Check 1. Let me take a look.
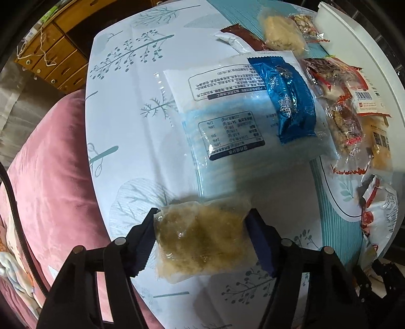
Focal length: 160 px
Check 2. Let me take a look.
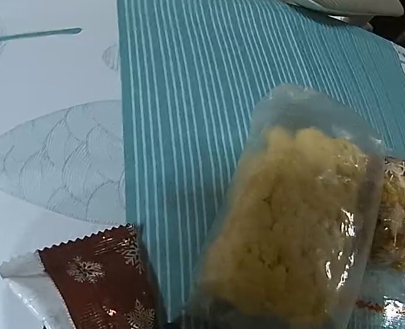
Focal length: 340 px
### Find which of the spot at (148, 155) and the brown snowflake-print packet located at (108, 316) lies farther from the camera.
the spot at (148, 155)

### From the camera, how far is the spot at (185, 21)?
about 18.6 centimetres

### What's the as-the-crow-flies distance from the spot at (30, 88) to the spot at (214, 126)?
about 8.6 centimetres

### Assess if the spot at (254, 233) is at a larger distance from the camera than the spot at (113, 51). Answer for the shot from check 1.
no

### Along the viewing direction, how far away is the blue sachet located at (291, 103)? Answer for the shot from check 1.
about 9.9 centimetres

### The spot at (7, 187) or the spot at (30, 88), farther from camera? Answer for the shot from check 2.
the spot at (30, 88)

